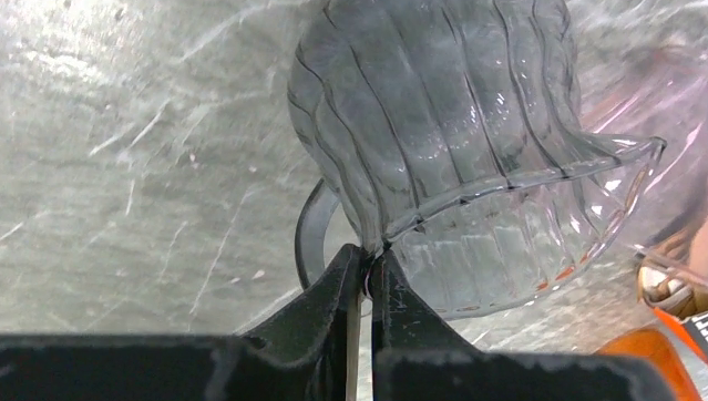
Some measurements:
**Question:** Could you check if pixel (213, 278) is closer to the camera than 50cm? Answer in JSON.
**Answer:** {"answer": true}

**Question:** Which one is less deep in the scene, pixel (131, 50) or pixel (606, 374)? Answer in JSON.
**Answer:** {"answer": "pixel (606, 374)"}

**Question:** Who is nearer to the camera, pixel (31, 192) or pixel (12, 53)? Answer in JSON.
**Answer:** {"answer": "pixel (12, 53)"}

**Question:** How far does the camera sit from pixel (64, 94)? [centimetres] No need to be exact. Answer in JSON.
**Answer:** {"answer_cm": 19}

**Question:** Using depth, how far is pixel (64, 94) from pixel (12, 53)? [centimetres] No need to be exact. Answer in JSON.
**Answer:** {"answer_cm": 2}

**Question:** How far off is pixel (231, 95) from whoever took this picture? [centimetres] No need to be exact. Answer in JSON.
**Answer:** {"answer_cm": 20}

